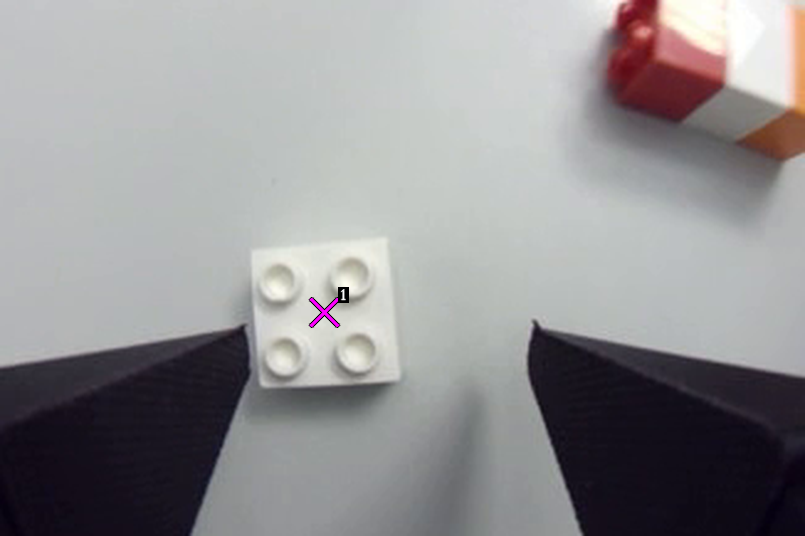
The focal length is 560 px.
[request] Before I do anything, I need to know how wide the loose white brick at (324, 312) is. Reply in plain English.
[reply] I'd estimate 0.031 m.
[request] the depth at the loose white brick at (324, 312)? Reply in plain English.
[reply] Approximately 0.118 m.
